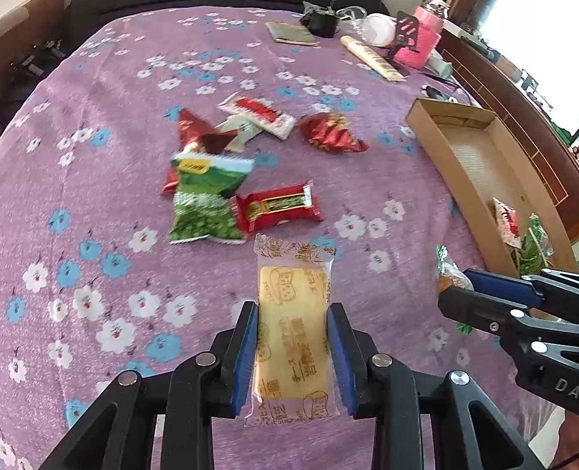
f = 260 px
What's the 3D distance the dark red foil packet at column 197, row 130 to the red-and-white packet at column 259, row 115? Roughly 81 mm
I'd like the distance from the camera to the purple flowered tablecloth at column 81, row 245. Roughly 147 mm
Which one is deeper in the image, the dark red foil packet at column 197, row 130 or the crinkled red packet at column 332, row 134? The crinkled red packet
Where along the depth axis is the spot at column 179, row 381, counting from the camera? Roughly 65 mm
